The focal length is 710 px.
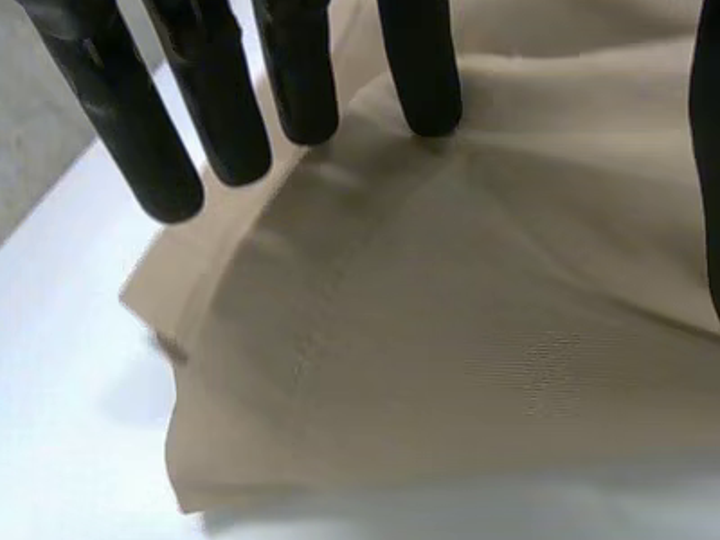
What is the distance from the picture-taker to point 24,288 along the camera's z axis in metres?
0.446

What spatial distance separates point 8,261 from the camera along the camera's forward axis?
0.500 m

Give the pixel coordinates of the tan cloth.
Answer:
(515, 321)

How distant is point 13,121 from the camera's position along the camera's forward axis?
54.6cm

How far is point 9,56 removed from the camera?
0.541 meters
